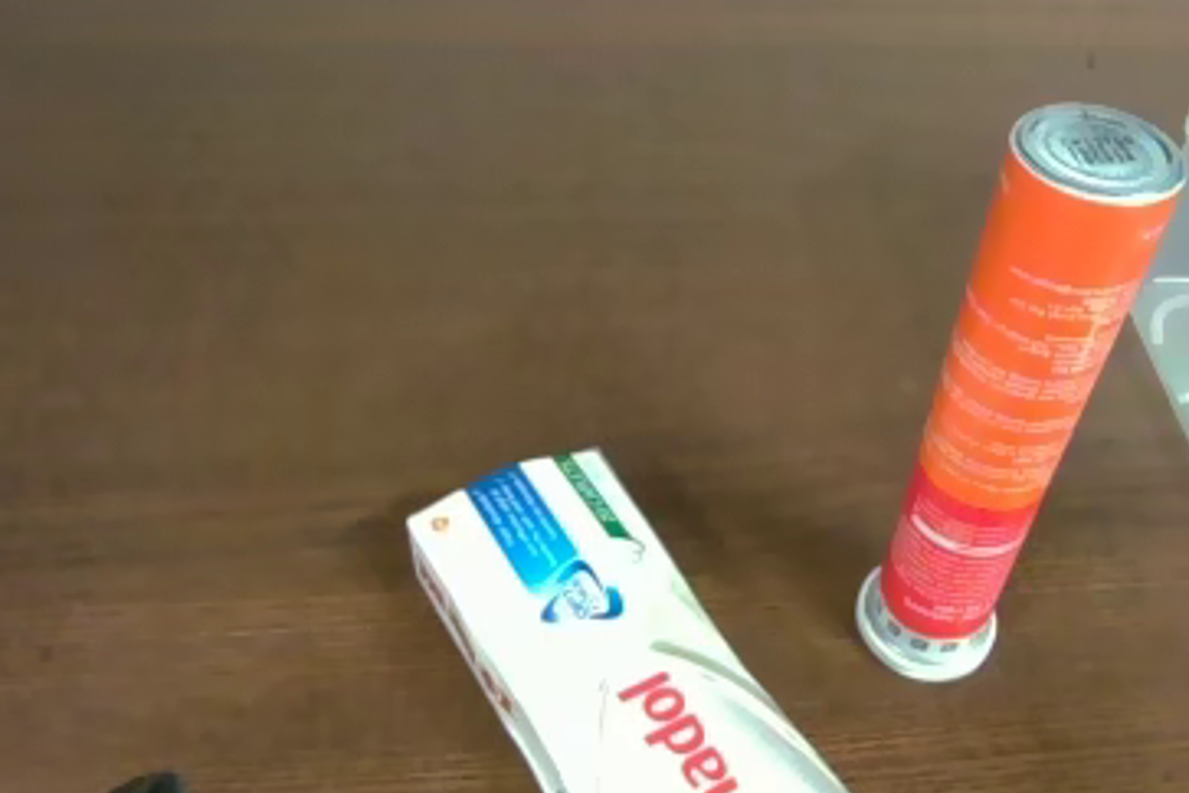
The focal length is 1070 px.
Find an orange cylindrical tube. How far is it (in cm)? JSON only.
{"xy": [1092, 168], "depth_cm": 16.1}
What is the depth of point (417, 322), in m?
0.331
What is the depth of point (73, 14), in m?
0.444
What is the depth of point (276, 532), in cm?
27.4
